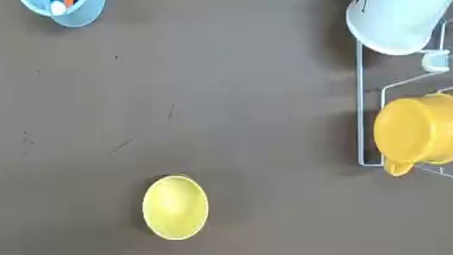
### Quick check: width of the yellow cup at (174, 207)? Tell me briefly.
0.085 m

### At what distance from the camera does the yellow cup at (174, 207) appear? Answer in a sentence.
Its depth is about 0.593 m.

